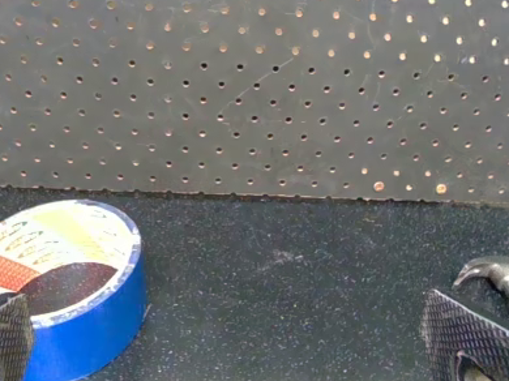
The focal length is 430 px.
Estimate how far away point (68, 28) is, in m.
0.29
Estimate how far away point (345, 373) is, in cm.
22.7
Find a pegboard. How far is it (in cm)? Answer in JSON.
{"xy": [373, 64], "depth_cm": 30.3}
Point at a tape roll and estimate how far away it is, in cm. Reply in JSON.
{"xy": [60, 255], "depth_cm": 27.2}
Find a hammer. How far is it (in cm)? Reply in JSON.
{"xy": [504, 269], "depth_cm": 27.2}
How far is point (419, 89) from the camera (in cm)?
31.0
